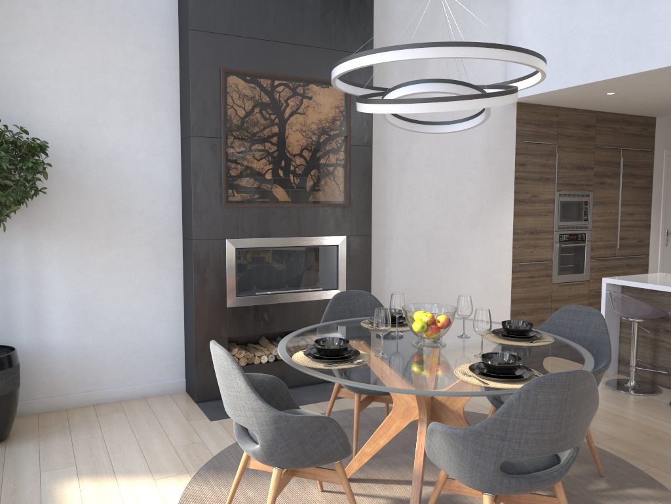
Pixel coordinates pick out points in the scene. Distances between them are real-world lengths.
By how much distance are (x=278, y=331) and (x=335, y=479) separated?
81.7 inches

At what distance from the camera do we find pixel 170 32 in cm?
430

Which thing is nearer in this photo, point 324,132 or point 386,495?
point 386,495

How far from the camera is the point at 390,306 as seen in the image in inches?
122

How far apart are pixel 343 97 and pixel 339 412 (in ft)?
7.92

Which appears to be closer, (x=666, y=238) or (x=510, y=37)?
(x=510, y=37)

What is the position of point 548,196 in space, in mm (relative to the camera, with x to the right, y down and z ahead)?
(2277, -593, 6222)

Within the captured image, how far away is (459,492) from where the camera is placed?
246 centimetres

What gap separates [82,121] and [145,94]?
19.2 inches

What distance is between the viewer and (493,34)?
5.70 m

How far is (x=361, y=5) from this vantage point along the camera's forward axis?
465 centimetres

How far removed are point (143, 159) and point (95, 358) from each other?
4.91ft

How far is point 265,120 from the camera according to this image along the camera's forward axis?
171 inches

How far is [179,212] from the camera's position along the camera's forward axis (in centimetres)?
443

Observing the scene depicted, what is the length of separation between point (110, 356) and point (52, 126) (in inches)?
66.0

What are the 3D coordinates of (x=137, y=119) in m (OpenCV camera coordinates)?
(-1.45, -0.97, 4.24)

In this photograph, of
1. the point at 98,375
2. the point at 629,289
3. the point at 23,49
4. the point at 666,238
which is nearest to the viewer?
the point at 23,49

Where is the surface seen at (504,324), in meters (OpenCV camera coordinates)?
(0.88, 0.38, 3.02)

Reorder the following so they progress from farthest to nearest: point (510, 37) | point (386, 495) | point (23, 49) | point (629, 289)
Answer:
point (510, 37), point (629, 289), point (23, 49), point (386, 495)

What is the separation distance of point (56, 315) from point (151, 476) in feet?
5.12

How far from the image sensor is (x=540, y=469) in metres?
2.24

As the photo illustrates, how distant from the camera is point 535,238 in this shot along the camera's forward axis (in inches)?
243

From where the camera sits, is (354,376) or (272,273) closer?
(354,376)
